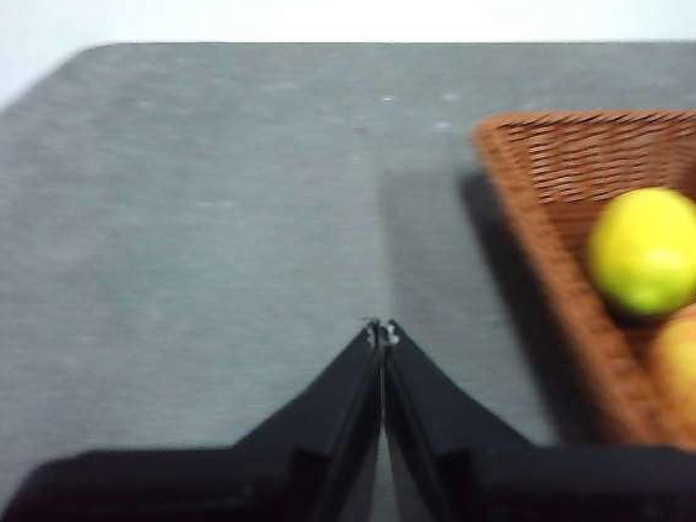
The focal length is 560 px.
<question>Suppose two grippers wait at opposite side edges of the image. Which one, left or right, has the longer reach to the lemon?
A: right
B: left</question>
<answer>B</answer>
<question>After turning this image 90 degrees to the left, is the lemon in the top or bottom half?
A: bottom
B: top</question>
<answer>B</answer>
